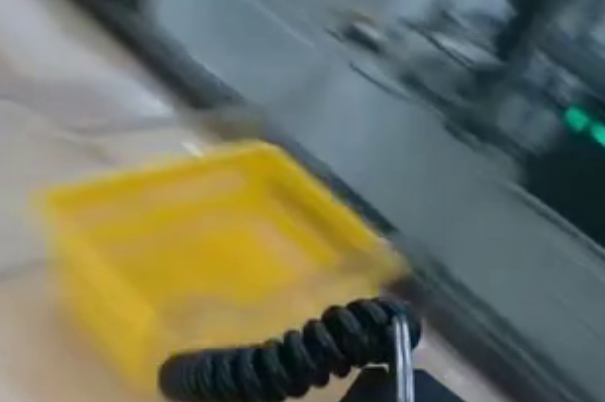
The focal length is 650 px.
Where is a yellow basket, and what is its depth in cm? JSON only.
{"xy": [213, 250], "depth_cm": 36.8}
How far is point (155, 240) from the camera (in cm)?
33.7
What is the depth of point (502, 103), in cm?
294.9
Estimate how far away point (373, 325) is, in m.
0.109
